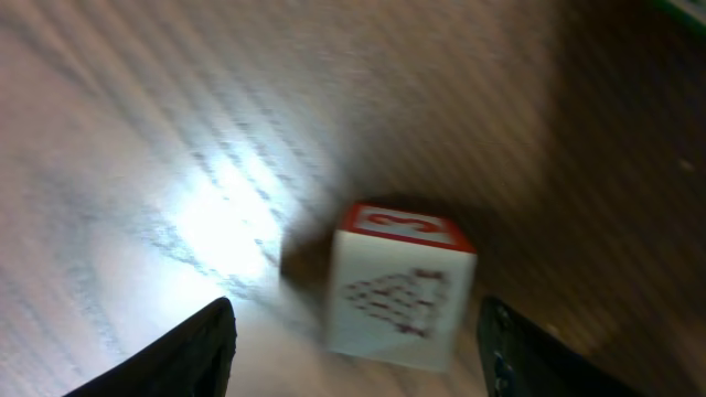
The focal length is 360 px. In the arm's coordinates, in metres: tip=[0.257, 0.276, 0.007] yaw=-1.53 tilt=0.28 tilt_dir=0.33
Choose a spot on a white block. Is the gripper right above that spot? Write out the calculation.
White block: pixel (403, 251)
Where the gripper would land: (349, 328)
Error right in the image: about 0.013 m
Error up in the image: about 0.024 m
Image right, in the arm's axes = (cos(yaw), sin(yaw)) = (cos(-1.53), sin(-1.53)) = (0.041, -0.999)
Image up, in the arm's axes = (-sin(yaw), cos(yaw)) = (0.999, 0.041)
Move = error right * image right + error up * image up = 0.013 * (0.041, -0.999) + 0.024 * (0.999, 0.041) = (0.025, -0.012) m
Target = tip + move = (0.257, 0.276) + (0.025, -0.012) = (0.282, 0.264) m
Length of the move = sqrt(0.025^2 + (-0.012)^2) = 0.028 m
Lined up (within 0.02 m)? 0.028 >= 0.02, so no
